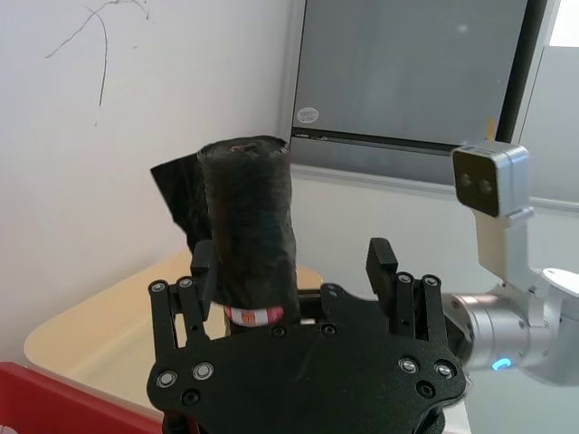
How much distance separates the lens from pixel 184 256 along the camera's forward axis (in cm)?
67.5

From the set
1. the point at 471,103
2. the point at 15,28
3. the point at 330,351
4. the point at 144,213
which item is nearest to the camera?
the point at 330,351

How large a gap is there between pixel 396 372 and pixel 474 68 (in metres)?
1.17

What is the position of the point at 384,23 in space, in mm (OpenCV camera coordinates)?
(292, -598, 1081)

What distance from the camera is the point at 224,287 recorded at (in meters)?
0.17

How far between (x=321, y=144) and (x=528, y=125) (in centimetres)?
60.4

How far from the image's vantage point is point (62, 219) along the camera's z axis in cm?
44.7

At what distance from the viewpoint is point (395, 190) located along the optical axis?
2.663ft

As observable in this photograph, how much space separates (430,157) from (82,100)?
0.97 metres

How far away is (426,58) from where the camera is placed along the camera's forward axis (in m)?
1.07

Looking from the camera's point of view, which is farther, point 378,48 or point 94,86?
point 378,48

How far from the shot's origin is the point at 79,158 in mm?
454

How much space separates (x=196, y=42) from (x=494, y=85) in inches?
34.47

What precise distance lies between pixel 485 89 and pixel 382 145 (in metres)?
0.33

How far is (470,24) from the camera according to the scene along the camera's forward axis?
103.6 cm

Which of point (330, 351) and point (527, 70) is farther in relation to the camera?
point (527, 70)

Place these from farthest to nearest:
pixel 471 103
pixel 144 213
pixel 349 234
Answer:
pixel 471 103
pixel 349 234
pixel 144 213

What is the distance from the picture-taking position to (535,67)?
994mm

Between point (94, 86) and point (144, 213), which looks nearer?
point (94, 86)

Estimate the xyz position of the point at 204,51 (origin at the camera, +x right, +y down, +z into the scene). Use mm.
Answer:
(-159, -319, 675)

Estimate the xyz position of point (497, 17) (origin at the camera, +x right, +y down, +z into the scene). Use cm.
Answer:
(60.2, -58.1, 101.8)

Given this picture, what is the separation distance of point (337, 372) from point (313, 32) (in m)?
1.19

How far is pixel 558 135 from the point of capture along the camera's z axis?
100.1cm
